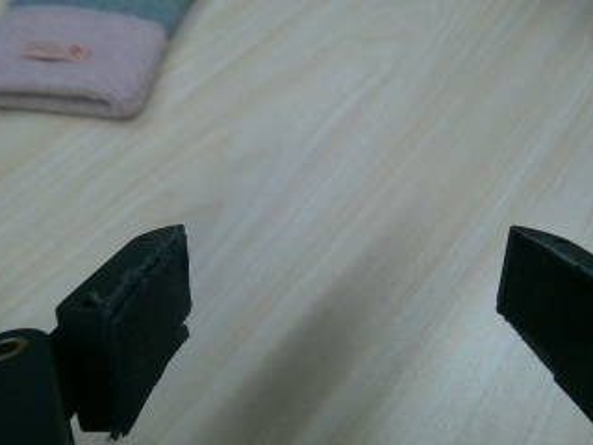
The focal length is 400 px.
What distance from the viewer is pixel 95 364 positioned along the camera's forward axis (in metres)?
0.063

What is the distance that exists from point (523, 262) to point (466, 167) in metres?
0.117

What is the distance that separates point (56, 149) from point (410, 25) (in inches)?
7.71

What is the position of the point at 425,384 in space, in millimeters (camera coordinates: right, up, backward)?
(49, -62, -151)

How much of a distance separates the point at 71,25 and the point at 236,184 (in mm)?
116

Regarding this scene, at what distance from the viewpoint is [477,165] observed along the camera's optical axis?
7.47 inches

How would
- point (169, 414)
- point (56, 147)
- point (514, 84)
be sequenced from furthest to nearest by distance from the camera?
point (514, 84) → point (56, 147) → point (169, 414)

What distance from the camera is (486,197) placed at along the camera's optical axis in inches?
7.22

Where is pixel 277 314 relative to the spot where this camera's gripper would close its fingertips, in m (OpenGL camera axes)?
(-0.021, -0.029, -0.048)

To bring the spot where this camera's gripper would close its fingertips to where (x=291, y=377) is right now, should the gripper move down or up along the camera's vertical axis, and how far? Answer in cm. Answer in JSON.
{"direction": "down", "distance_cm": 5.1}

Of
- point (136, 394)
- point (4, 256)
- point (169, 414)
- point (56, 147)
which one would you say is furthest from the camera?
point (56, 147)

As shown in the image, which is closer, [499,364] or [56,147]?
[499,364]

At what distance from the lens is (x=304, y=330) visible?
0.519 feet

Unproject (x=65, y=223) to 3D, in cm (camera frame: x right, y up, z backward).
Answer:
(-9.8, 0.0, -17.4)

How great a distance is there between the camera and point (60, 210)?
176mm

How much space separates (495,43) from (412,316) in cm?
16.5

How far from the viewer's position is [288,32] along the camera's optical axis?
22.1cm

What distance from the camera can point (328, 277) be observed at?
6.57 inches

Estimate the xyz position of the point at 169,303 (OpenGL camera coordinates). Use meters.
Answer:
(-0.025, -0.016, -0.081)

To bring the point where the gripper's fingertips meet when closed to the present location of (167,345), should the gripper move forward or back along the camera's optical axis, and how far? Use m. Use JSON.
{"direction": "back", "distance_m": 0.033}

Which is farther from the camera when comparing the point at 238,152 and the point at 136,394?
the point at 238,152

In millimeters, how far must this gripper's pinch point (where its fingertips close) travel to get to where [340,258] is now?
58

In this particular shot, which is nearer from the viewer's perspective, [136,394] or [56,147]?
[136,394]

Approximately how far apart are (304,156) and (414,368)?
103 mm

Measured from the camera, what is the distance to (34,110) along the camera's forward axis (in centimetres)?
19.7

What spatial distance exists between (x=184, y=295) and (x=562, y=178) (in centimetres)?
18.6

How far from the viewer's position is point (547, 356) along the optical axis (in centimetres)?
7.7
